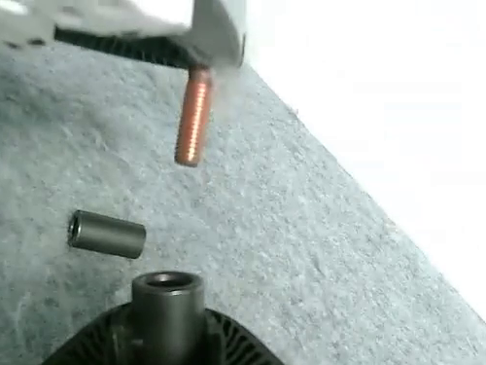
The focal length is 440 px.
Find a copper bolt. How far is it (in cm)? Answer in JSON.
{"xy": [197, 97], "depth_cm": 13.4}
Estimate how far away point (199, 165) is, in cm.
29.0
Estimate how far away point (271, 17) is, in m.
0.436
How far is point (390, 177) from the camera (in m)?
0.405
